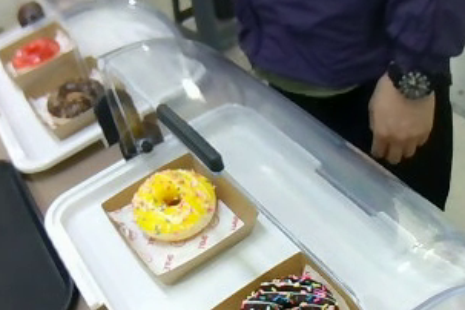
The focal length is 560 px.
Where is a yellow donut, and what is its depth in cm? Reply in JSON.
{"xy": [174, 206], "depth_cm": 61.0}
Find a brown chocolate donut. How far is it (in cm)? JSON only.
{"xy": [74, 98], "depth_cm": 78.5}
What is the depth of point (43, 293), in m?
0.59
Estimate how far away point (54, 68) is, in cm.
87.3
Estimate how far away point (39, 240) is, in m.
0.64
